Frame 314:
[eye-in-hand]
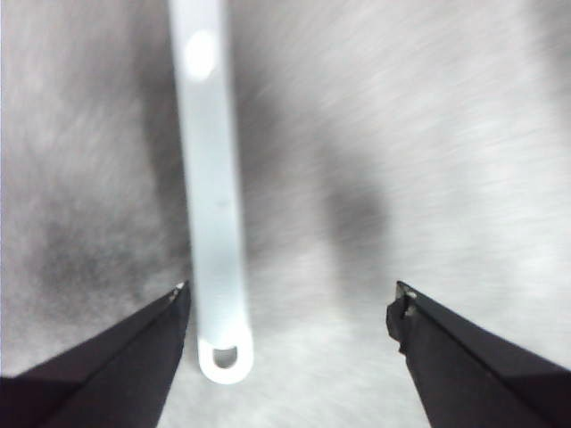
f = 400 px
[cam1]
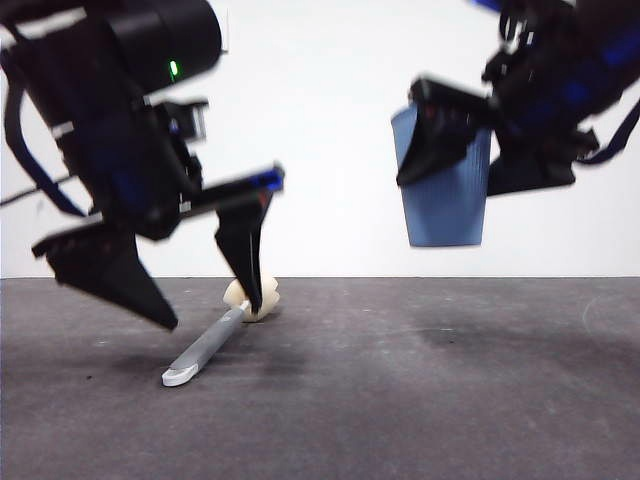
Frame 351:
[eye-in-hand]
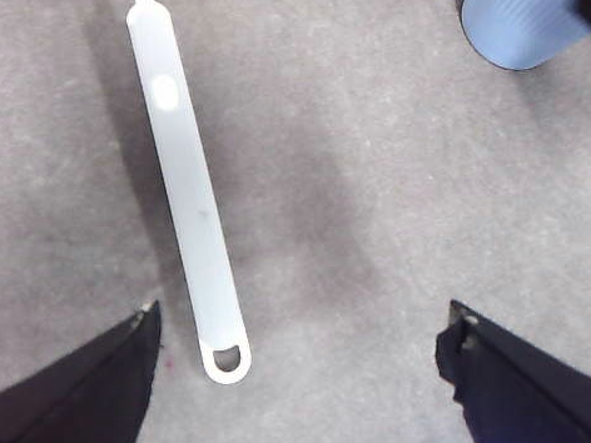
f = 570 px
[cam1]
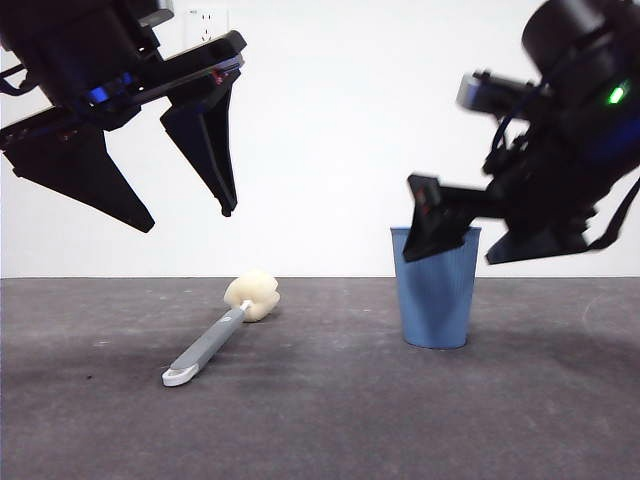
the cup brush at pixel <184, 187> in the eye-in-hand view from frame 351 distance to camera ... 23.8 cm
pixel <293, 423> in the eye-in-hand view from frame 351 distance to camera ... 23.5 cm
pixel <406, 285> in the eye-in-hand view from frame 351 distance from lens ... 26.1 cm
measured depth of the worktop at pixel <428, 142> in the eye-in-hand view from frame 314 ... 20.0 cm
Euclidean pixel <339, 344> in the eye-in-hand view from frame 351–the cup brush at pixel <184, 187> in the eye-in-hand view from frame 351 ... 9.5 cm
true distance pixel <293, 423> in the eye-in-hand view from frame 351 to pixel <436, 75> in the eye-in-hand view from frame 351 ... 18.6 cm
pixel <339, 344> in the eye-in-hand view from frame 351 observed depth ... 24.8 cm
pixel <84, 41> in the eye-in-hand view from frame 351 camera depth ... 26.2 cm
